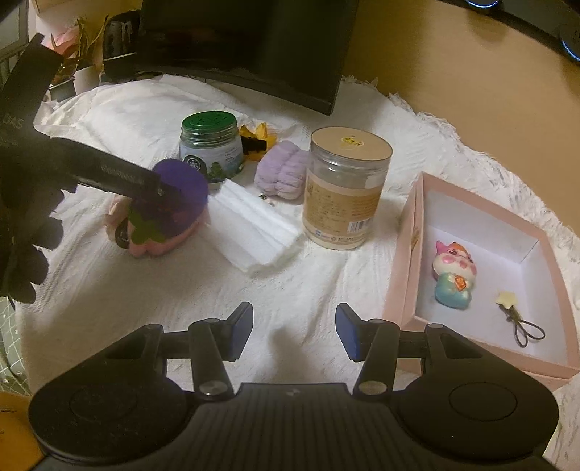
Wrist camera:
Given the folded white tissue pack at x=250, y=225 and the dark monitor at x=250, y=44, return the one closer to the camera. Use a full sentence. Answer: Out of the folded white tissue pack at x=250, y=225 and the dark monitor at x=250, y=44, closest to the camera is the folded white tissue pack.
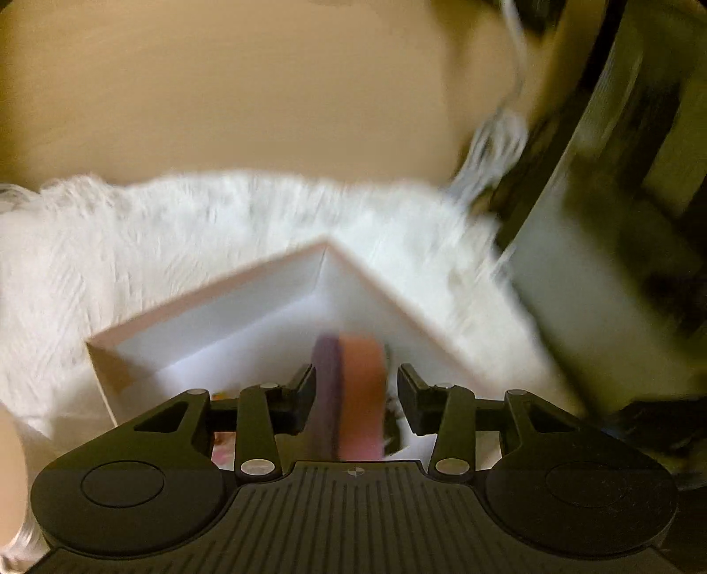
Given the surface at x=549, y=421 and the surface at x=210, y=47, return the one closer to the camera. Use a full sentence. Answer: Out of the surface at x=549, y=421 and the surface at x=210, y=47, closest to the camera is the surface at x=549, y=421.
